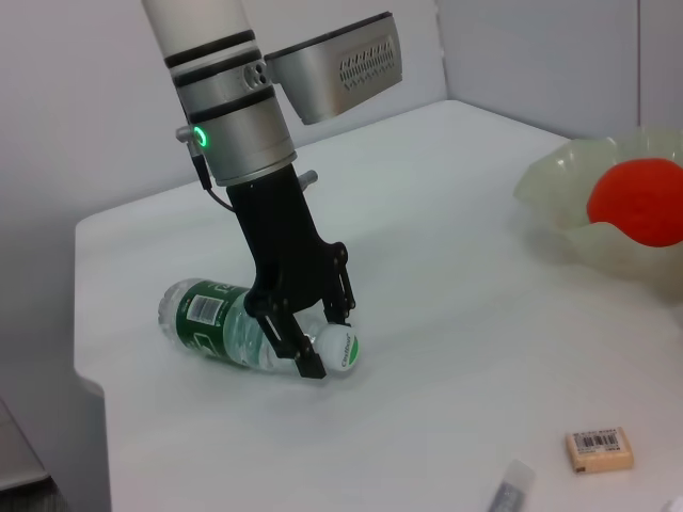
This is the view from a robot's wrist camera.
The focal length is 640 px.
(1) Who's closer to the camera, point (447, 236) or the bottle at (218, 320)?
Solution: The bottle at (218, 320).
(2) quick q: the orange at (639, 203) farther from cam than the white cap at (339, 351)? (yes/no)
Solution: Yes.
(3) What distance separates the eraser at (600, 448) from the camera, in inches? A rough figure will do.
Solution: 14 inches.
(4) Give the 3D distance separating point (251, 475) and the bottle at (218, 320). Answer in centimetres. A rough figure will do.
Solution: 13 centimetres.
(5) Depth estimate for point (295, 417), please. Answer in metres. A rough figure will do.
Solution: 0.46 metres.
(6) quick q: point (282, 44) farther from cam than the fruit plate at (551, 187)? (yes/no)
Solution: Yes.
